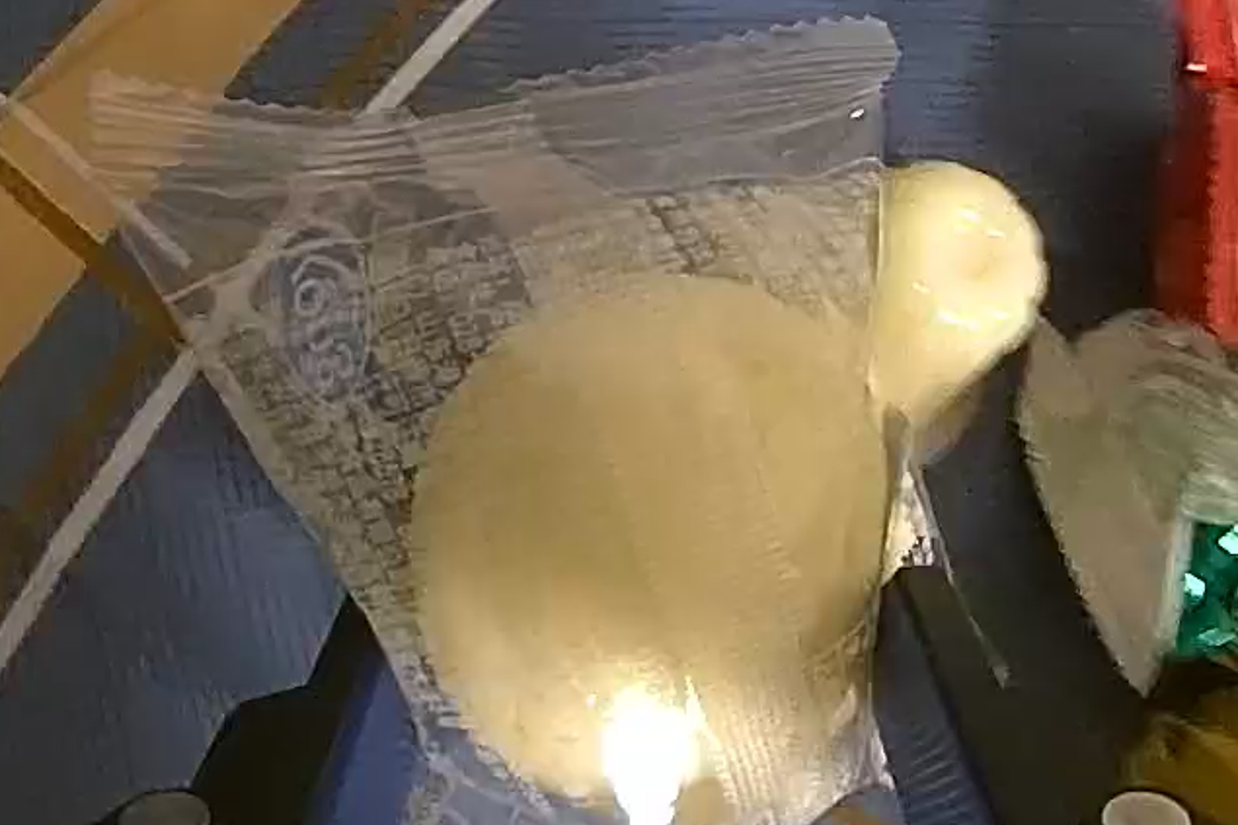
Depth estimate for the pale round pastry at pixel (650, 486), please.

approximately 10.2cm

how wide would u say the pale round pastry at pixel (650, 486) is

approximately 4.3cm

